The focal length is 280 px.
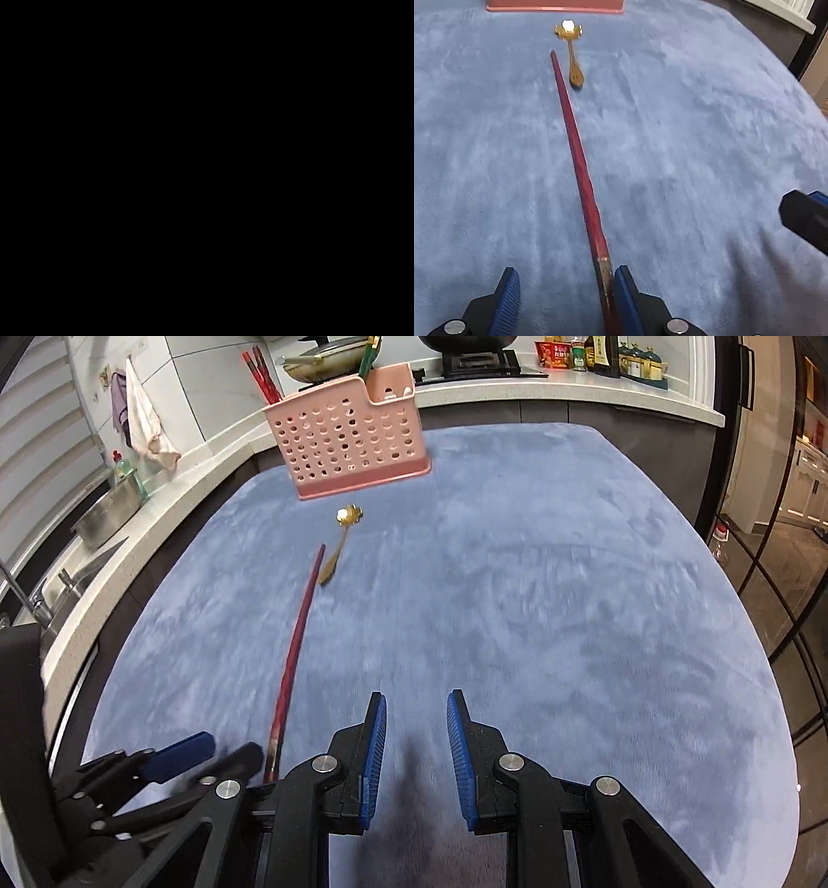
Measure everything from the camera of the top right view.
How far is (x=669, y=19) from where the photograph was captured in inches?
15.05

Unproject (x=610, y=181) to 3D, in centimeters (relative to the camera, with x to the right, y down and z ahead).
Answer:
(-0.6, 0.8, 17.4)

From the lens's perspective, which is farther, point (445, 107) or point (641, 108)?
point (641, 108)

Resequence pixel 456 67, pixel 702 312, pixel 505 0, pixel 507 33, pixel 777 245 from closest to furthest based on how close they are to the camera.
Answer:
pixel 702 312 < pixel 777 245 < pixel 456 67 < pixel 507 33 < pixel 505 0

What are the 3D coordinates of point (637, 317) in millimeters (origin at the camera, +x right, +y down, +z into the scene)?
(7, 48, 83)

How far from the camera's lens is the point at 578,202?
159mm

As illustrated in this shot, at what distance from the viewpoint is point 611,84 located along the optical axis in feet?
0.779

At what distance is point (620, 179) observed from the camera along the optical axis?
0.578 feet

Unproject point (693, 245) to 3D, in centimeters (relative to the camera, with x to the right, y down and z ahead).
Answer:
(4.4, 4.5, 16.1)

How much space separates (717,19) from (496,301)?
0.554 m

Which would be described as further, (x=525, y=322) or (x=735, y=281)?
(x=735, y=281)

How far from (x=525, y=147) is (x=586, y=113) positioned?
56mm

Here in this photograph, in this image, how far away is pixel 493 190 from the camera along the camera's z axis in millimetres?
150

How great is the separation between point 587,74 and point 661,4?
29.5 centimetres

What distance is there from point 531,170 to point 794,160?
244 millimetres

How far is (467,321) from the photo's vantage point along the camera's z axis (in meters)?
0.070

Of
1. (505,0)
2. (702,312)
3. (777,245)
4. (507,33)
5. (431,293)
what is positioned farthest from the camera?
(505,0)

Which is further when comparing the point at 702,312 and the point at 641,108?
the point at 641,108

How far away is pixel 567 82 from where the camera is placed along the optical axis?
22.6cm

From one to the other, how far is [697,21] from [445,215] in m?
0.459

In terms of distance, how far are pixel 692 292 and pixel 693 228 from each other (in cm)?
4.0

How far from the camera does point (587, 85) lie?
23.0 cm

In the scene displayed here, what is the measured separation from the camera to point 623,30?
1.047 feet
